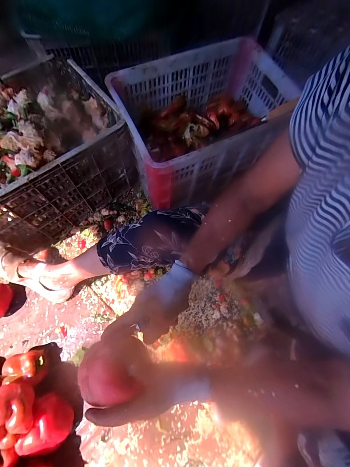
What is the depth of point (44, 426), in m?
0.48
